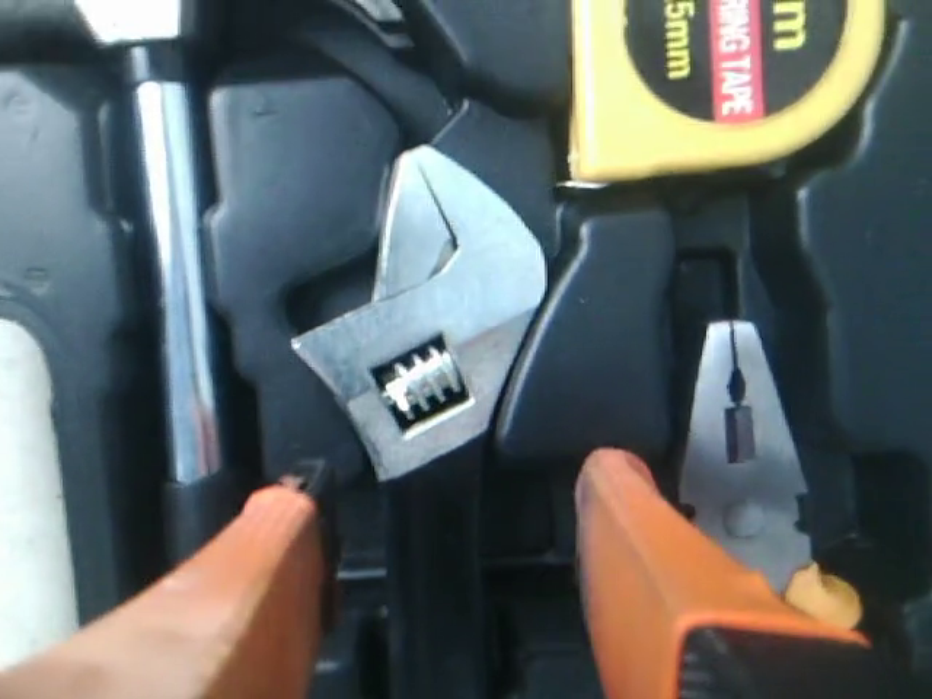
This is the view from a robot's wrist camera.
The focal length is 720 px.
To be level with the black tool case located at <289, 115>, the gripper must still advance 0.6 in.
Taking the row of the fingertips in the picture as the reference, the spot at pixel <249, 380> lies above it.
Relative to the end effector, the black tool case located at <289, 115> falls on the left.
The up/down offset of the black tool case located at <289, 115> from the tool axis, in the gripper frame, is 2.4 in up.
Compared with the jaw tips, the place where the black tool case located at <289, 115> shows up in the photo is higher.
